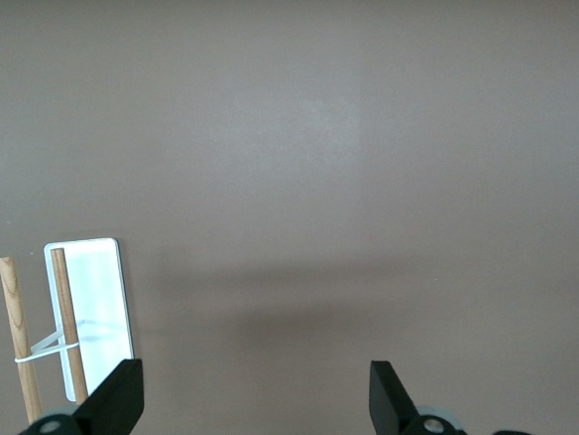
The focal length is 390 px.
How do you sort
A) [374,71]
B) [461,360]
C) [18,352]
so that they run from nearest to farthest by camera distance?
[18,352] < [374,71] < [461,360]

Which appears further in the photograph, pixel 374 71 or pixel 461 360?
pixel 461 360

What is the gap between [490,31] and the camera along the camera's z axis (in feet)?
1.69

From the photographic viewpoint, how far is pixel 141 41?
1.713 ft

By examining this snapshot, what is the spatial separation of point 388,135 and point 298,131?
0.12 metres

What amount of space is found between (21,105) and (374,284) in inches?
22.03

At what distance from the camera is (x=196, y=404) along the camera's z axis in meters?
0.57

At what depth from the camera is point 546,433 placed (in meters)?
0.57

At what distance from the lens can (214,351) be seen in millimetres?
562

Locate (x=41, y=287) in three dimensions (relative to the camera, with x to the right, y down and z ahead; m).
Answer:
(-0.368, 0.103, 0.556)

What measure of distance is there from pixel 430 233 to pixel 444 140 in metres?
0.13

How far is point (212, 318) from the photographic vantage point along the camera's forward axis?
1.829 ft

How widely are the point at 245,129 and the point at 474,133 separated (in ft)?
1.03

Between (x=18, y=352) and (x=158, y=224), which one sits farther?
(x=158, y=224)

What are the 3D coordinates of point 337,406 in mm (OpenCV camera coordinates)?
(72, 282, 569)

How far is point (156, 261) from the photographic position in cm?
55.1

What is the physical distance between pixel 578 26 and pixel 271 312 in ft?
1.85

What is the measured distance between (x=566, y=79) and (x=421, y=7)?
0.22 metres

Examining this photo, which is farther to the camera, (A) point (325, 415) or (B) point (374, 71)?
(A) point (325, 415)

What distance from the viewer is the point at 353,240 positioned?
0.55m

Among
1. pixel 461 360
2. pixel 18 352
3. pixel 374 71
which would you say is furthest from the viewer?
pixel 461 360

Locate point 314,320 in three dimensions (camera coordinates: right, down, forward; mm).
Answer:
(36, 149, 556)

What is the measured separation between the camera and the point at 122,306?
553 millimetres
